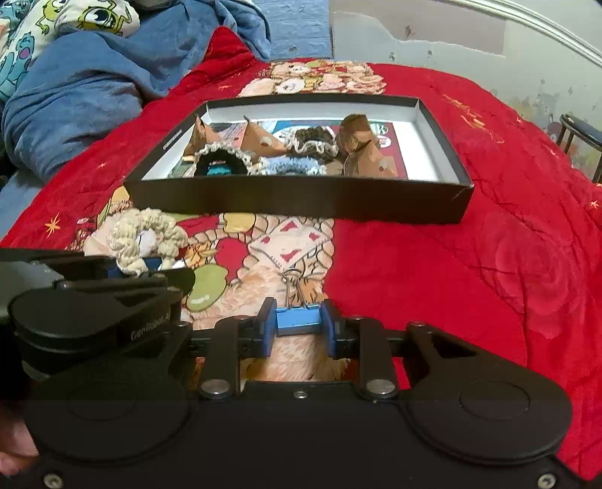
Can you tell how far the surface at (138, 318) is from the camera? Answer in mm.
Close to 88 mm.
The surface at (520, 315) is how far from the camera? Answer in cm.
It's roughly 14.3 cm from the lens.
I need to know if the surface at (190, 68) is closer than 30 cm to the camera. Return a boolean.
false
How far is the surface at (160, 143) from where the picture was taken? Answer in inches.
Around 11.5 in.
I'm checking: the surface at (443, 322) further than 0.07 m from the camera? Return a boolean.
true
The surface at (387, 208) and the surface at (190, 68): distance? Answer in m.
Around 0.678 m, point to point.
